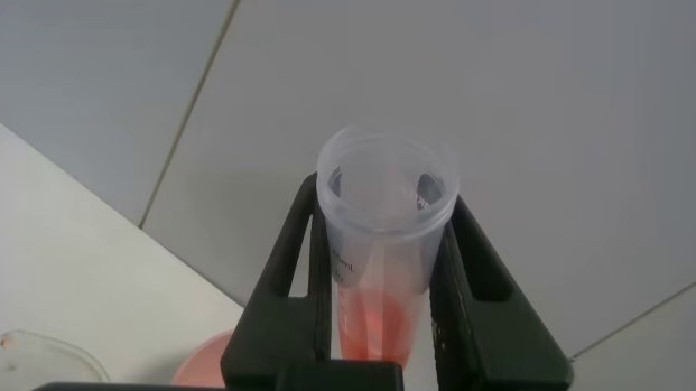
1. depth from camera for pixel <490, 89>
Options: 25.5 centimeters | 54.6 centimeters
25.5 centimeters
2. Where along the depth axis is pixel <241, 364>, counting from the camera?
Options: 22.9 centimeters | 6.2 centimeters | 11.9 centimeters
6.2 centimeters
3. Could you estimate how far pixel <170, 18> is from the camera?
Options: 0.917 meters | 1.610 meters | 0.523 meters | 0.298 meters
0.298 meters
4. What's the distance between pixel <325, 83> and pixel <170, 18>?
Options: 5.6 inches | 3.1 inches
5.6 inches
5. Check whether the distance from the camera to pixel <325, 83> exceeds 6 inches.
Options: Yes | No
Yes
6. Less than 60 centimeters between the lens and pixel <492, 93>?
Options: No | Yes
Yes
